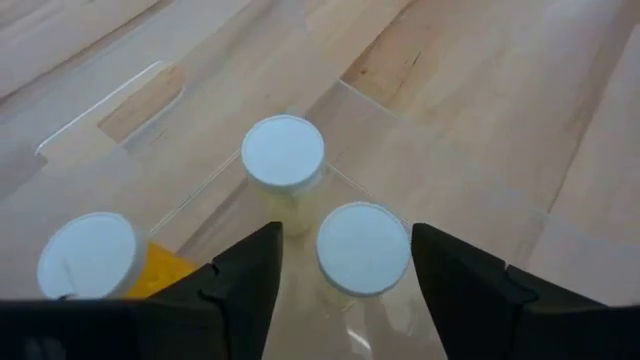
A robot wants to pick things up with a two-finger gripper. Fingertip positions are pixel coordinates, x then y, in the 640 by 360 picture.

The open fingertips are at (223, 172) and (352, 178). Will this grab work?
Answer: Yes

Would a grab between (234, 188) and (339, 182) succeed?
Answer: Yes

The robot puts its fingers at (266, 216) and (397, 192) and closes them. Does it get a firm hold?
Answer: No

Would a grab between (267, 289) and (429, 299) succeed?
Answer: Yes

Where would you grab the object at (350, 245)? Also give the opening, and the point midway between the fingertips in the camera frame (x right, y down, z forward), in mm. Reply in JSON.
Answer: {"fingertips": [[289, 287], [408, 255]], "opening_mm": 46, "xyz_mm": [10, 32, 118]}

